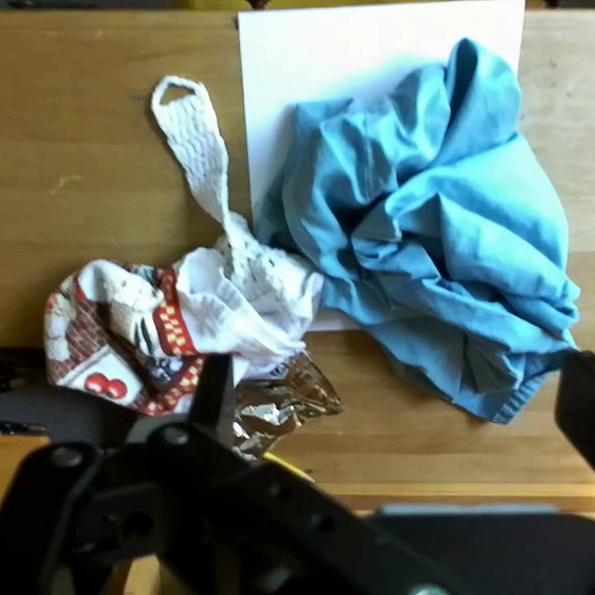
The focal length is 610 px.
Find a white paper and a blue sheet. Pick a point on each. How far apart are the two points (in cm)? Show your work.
White paper: pixel (321, 52), depth ≈ 48.1 cm
Blue sheet: pixel (412, 203), depth ≈ 44.0 cm
Gap across the image ≈ 14.2 cm
Depth gap = 48.1 - 44.0 = 4.1 cm
Straight-line distance = √(gap across the image² + depth gap²) = √(14.2² + 4.1²) = 14.8 cm
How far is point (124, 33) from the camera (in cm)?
47.9
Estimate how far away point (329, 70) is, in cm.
48.7
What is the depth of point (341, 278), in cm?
50.0
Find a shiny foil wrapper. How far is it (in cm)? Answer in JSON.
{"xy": [280, 399], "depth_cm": 61.5}
